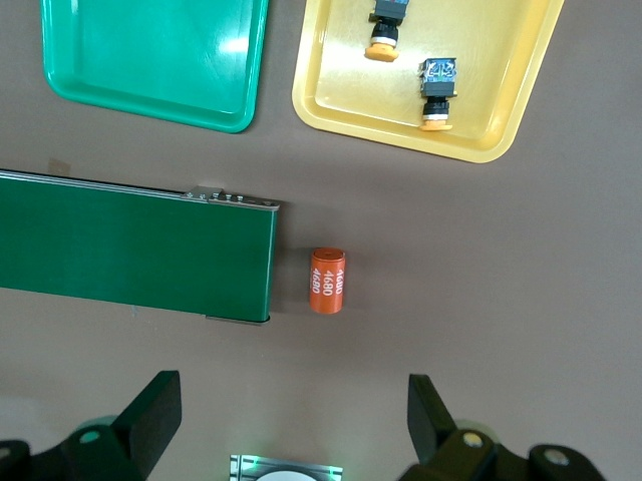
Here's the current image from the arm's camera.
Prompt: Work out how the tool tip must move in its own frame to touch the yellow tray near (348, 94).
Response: right by 4.4 cm, up by 20.2 cm, forward by 33.0 cm

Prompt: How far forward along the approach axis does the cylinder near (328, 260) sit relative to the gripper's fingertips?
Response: 34.3 cm

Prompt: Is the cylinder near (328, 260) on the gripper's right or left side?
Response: right

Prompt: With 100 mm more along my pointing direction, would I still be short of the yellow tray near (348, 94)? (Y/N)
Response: Y

